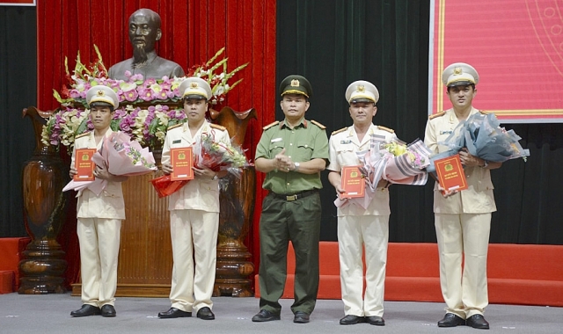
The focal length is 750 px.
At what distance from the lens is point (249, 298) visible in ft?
19.0

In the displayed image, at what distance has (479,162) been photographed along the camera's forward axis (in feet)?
13.8

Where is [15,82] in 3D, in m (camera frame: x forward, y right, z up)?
(7.16, -2.55, 0.81)

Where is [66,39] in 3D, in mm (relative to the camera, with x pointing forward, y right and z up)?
(6738, -1939, 1154)

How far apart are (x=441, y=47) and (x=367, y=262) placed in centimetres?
252

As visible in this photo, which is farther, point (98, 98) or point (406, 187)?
point (406, 187)

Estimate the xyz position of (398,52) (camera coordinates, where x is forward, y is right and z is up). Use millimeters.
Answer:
(6348, 990, 975)

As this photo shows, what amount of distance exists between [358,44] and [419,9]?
1.93ft

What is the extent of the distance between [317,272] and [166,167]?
1.11 m

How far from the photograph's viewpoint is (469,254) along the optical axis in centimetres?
429

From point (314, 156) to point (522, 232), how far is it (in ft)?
8.05

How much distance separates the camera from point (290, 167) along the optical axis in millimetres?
4398

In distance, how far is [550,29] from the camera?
19.8 feet

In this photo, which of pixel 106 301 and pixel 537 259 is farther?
pixel 537 259

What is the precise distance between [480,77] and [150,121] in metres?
2.70

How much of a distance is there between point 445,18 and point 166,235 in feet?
9.44

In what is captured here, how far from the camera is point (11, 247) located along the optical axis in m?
6.30

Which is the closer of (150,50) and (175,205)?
(175,205)

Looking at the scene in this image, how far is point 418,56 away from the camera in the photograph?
633 cm

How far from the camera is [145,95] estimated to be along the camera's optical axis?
5766 mm

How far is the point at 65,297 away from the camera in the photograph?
582 cm
